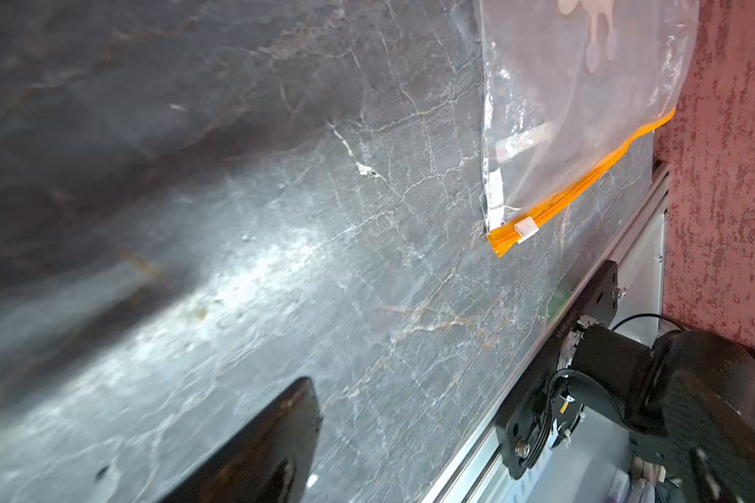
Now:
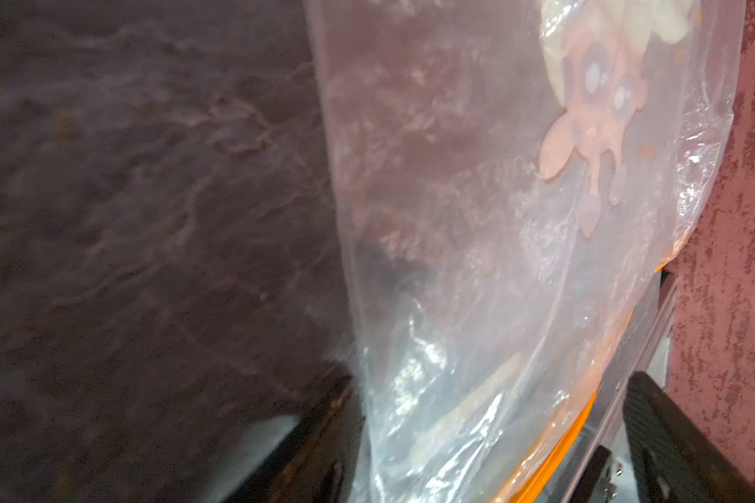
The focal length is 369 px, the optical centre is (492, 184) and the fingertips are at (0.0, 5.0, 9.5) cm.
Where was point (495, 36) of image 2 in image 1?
out of view
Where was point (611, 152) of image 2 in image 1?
[605, 15]
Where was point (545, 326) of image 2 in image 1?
[564, 112]
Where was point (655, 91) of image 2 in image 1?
out of view
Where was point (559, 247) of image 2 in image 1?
[570, 72]
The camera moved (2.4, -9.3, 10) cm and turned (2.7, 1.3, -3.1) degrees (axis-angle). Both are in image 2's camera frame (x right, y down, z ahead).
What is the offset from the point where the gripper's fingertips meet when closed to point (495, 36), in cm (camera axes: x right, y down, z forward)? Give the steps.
Match in image 1: out of view, so can't triangulate
Depth ≈ 11.6 cm
Right of the camera ≈ 0.1 cm
Down from the camera ≈ -4.3 cm
From the fingertips = (right, down, depth) − fingertips = (0.1, -4.3, 11.6) − (0.0, 5.0, 9.5) = (0.1, -9.3, 2.1) cm
If I closed now, would that point be between the fingertips? no
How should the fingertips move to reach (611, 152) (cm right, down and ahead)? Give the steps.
Match in image 1: (605, 15)
Lens distortion: small, but non-square pixels can throw off triangulation
Depth ≈ 20.3 cm
Right of the camera = (x − centre x) × depth / focal length = (611 − 492) × 20.3 / 369 = 6.5 cm
Down from the camera = (y − centre y) × depth / focal length = (152 − 184) × 20.3 / 369 = -1.8 cm
From the fingertips = (right, down, depth) − fingertips = (6.5, -1.8, 20.3) − (0.0, 5.0, 9.5) = (6.5, -6.8, 10.8) cm
If I closed now, would that point be between the fingertips? no
